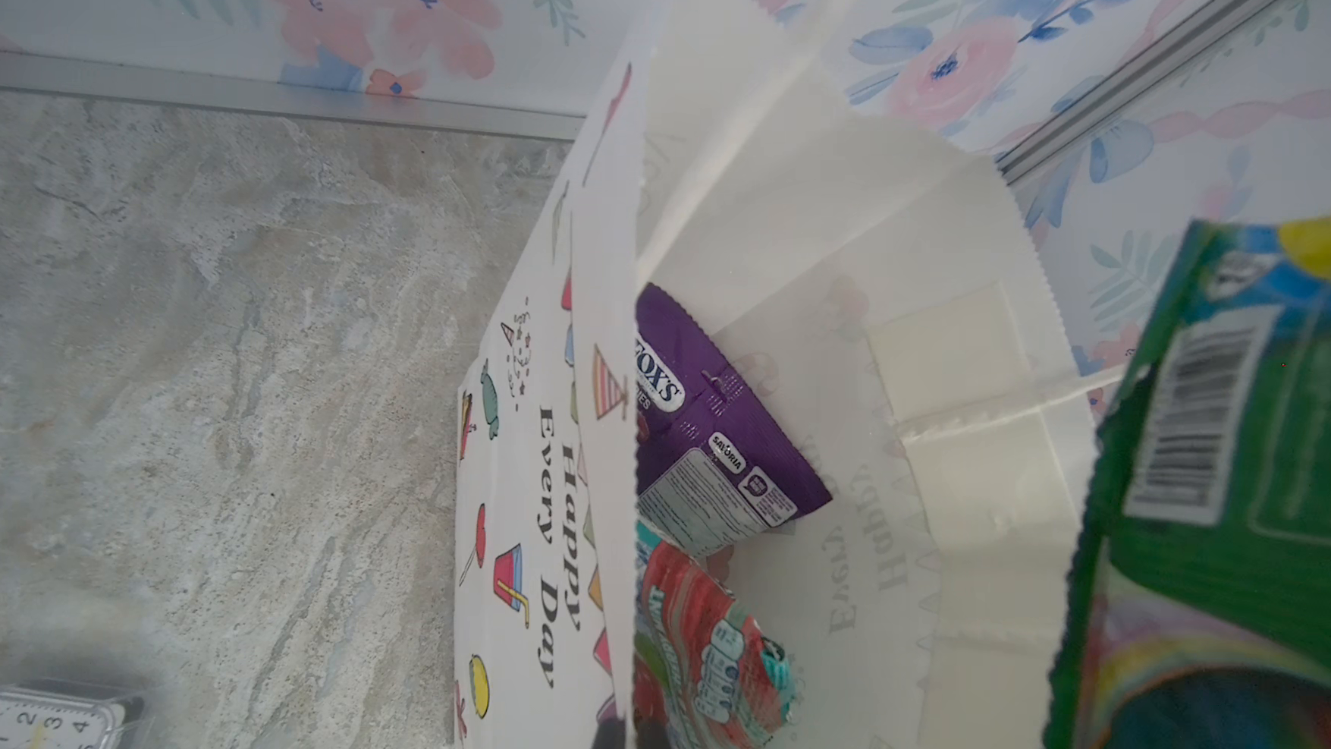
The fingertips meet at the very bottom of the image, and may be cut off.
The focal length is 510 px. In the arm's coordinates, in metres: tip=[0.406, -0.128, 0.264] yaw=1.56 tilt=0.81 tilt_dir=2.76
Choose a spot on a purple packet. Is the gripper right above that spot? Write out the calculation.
Purple packet: at (723, 476)
Going straight down, the gripper lands at: (490, 645)
Offset right in the image ≈ 0.093 m
Offset up in the image ≈ 0.080 m
Image right, in the arm's axes = (cos(yaw), sin(yaw)) = (cos(1.56), sin(1.56)) = (0.011, 1.000)
Image up, in the arm's axes = (-sin(yaw), cos(yaw)) = (-1.000, 0.011)
Move = offset right · image right + offset up · image up = 0.093 · (0.011, 1.000) + 0.080 · (-1.000, 0.011) = (-0.079, 0.094) m
Target = tip + move = (0.406, -0.128) + (-0.079, 0.094) = (0.327, -0.034) m
Distance to move = √((-0.079)² + 0.094²) = 0.123 m
Lined up (within 0.02 m)? 0.123 ≥ 0.02, so no
